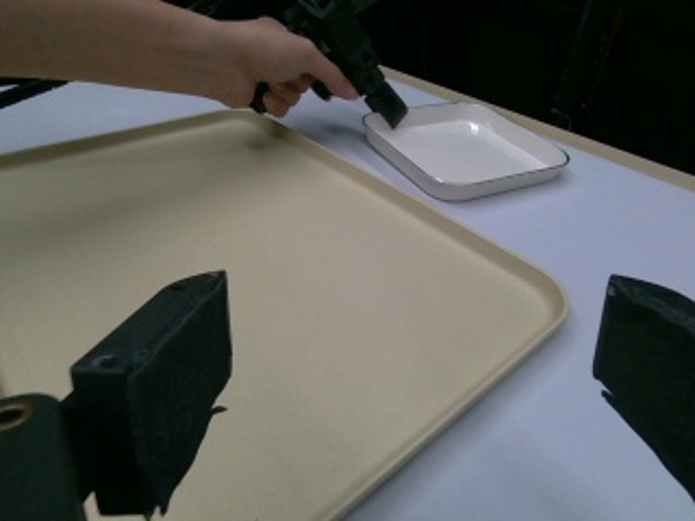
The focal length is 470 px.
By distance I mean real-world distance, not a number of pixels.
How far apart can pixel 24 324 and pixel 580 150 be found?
0.47m

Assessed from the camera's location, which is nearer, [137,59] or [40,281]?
[40,281]

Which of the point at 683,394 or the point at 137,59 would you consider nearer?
the point at 683,394

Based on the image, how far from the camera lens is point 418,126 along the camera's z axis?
1.612 ft

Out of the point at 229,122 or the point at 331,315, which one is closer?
the point at 331,315

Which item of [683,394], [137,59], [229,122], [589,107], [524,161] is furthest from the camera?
[589,107]

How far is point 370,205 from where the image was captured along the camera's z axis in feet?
1.16

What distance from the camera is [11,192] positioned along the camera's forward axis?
351 mm

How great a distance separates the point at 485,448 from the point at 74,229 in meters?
0.28

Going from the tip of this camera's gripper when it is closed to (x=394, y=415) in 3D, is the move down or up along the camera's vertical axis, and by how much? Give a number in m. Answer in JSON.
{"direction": "down", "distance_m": 0.063}

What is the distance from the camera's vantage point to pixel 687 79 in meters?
1.42

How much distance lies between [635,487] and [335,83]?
0.35 meters

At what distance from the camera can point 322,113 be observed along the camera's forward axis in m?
0.51

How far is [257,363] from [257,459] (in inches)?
2.01

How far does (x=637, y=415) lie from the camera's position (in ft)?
0.28

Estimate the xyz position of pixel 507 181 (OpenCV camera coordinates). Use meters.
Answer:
(0.130, -0.065, 0.379)

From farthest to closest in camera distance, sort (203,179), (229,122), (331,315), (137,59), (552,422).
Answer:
(229,122) > (203,179) > (137,59) > (331,315) > (552,422)

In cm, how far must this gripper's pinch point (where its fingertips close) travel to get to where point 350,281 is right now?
17.4

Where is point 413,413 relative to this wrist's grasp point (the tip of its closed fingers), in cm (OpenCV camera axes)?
(1.7, 6.2, 9.9)

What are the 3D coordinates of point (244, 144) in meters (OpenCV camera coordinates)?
(-0.094, -0.106, 0.434)

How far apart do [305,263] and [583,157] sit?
31.2 centimetres

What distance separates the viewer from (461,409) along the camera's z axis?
8.00 inches

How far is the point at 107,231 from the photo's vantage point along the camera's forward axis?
317 millimetres

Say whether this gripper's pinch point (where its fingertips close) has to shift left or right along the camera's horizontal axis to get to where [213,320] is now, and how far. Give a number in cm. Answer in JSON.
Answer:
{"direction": "left", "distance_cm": 3.8}

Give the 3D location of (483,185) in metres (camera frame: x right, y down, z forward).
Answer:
(0.107, -0.059, 0.368)

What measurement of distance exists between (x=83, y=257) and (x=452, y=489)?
0.25 meters

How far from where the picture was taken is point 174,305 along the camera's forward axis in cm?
8.2
